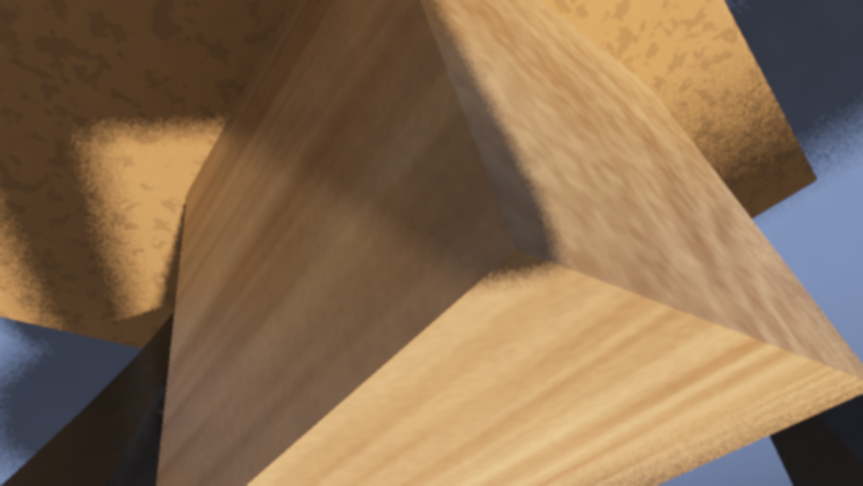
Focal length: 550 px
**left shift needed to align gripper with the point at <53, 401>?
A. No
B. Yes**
B

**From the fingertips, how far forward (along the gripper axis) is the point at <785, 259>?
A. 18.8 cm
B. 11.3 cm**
B

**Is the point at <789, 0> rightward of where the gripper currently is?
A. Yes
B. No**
A

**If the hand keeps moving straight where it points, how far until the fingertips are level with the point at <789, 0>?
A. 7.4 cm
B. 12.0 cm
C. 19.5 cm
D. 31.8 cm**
A

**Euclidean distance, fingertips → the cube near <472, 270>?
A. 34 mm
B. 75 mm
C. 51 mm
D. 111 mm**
B

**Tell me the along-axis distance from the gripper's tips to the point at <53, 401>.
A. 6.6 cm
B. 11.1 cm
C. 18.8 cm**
A

